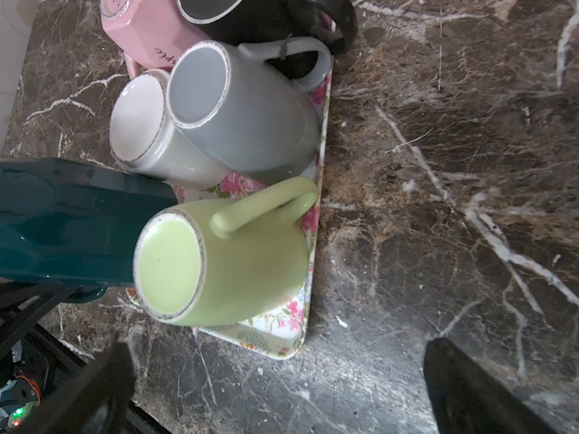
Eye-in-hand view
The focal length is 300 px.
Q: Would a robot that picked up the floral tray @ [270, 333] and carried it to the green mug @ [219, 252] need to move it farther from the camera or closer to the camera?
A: closer
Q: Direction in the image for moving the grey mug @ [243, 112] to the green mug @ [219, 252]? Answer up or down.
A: down
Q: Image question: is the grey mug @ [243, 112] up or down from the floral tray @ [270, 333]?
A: up
